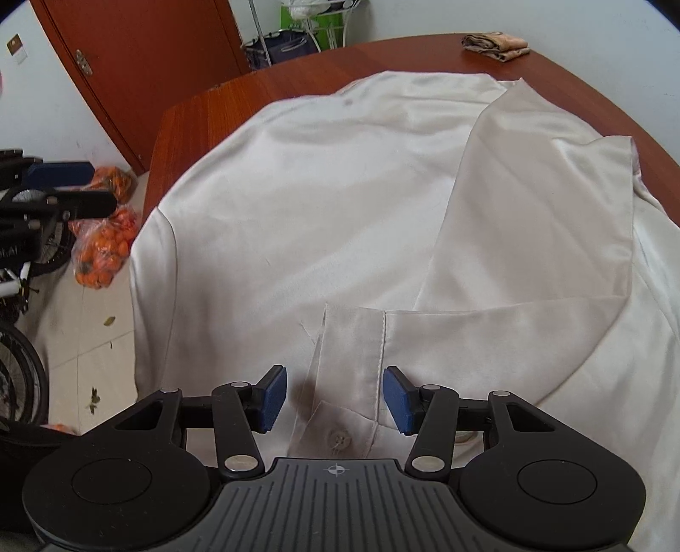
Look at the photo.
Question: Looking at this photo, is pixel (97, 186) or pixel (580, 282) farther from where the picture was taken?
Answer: pixel (97, 186)

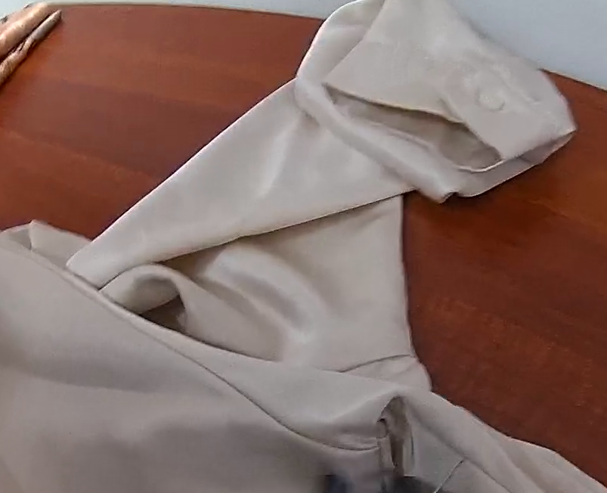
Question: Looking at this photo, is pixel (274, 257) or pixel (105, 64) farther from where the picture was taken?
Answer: pixel (105, 64)

